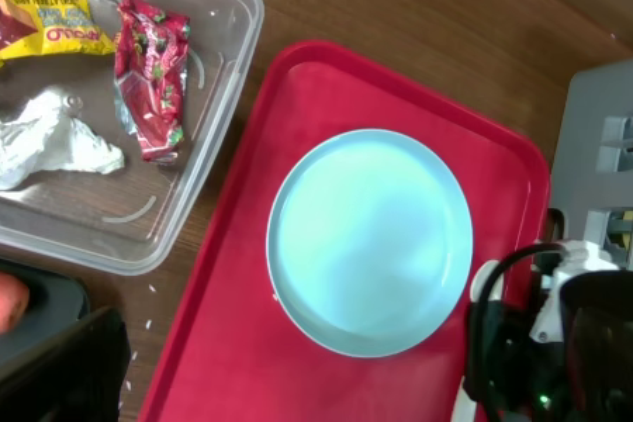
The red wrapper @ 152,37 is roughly 0.046 m across.
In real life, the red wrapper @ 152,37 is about 0.109 m long.
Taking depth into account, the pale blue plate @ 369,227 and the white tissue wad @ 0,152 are 0.269 m apart.
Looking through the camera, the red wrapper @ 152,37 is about 0.329 m away.
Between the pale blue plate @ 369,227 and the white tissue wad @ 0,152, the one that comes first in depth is the white tissue wad.
